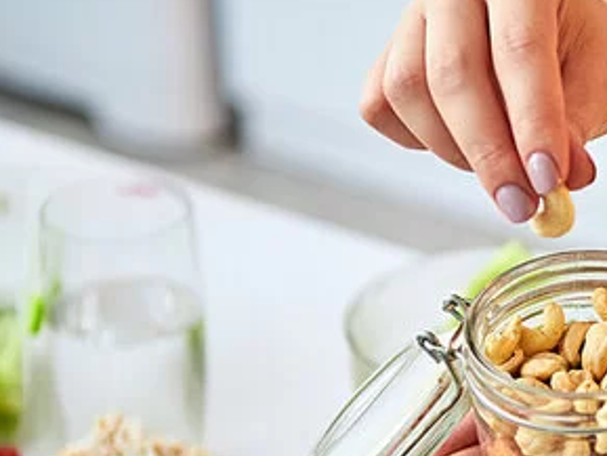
The real-world width of the drinking glass is close to 7.7 cm.
A string stretched from the drinking glass seen at <118, 314> to the glass jar lid seen at <385, 433> would measure 35.4 cm.
Of the two, the glass jar lid seen at <385, 433> and the drinking glass, the one nearest the camera is the glass jar lid.
